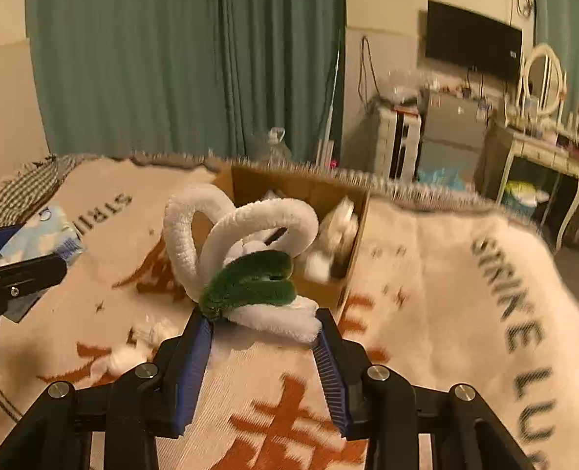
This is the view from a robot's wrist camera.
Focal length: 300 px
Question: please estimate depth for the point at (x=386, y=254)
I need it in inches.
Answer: Depth: 18.4 in.

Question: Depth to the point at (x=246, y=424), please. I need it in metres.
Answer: About 0.254 m from the camera.

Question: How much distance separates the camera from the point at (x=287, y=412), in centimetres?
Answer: 26.8 cm from the camera.

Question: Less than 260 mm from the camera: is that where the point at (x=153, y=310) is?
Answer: no

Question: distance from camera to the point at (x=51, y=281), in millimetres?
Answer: That's 124 mm.

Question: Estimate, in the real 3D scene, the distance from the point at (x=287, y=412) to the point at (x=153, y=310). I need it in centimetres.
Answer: I'd say 22.5 cm.

